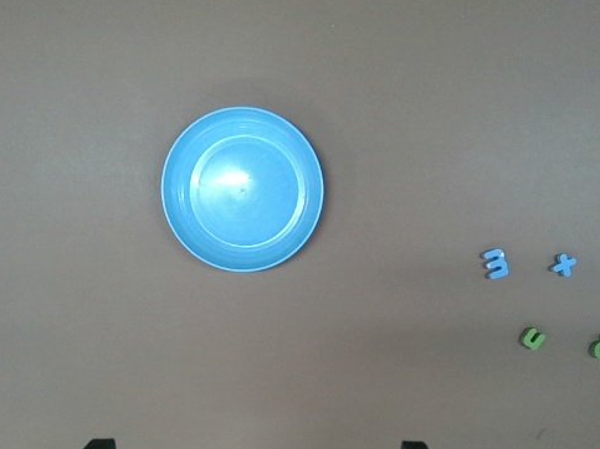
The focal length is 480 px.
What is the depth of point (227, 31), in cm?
57.9
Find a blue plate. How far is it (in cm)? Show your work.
Pixel: (241, 189)
Endpoints: (242, 107), (242, 271)
Span in the image = 271 - 107 = 164 px
True span ≈ 19.8 cm
Distance = focal length * true span / span in the image = 480 * 19.8 / 164 = 58.0 cm
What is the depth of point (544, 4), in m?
0.567
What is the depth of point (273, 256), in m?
0.604
